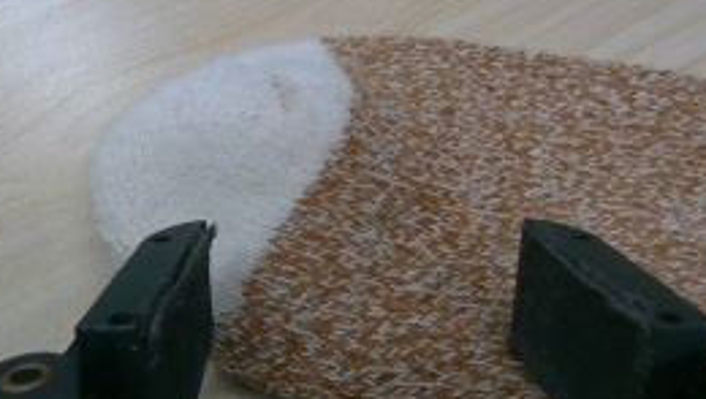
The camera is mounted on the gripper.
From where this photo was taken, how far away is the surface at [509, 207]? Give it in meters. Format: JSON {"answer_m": 0.114}
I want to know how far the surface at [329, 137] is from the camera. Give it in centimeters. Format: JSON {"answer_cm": 13.5}
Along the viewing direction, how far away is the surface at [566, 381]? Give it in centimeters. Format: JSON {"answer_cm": 8.2}
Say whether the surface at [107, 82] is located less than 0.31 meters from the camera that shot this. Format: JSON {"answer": true}
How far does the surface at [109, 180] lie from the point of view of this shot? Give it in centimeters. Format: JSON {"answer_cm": 13.5}
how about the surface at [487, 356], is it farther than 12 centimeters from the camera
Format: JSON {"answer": false}
